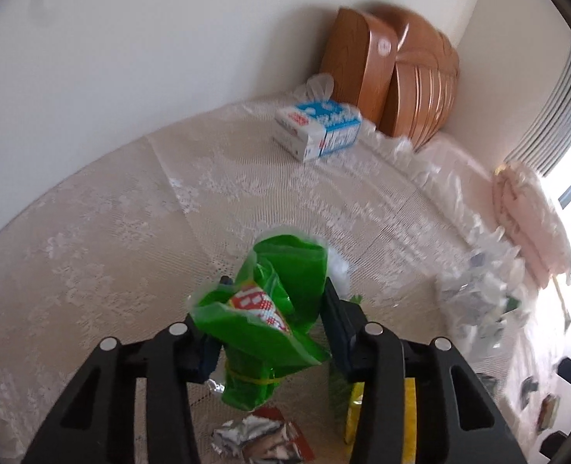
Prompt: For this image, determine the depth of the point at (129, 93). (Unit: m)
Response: roughly 0.203m

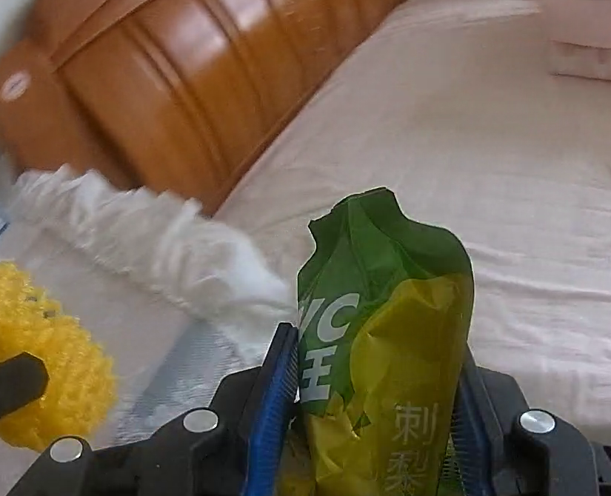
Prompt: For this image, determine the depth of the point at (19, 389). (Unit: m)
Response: roughly 0.139m

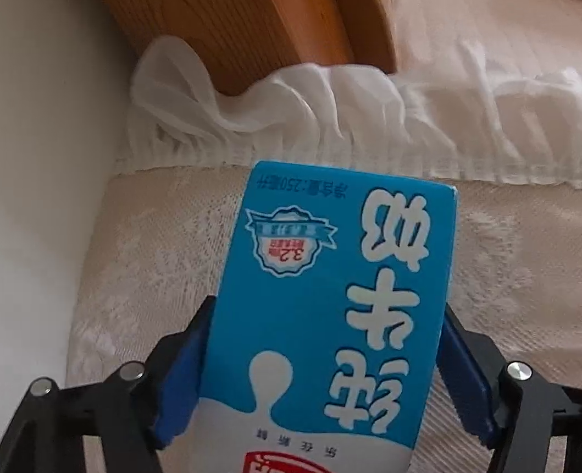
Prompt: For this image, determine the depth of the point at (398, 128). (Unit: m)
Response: roughly 0.154m

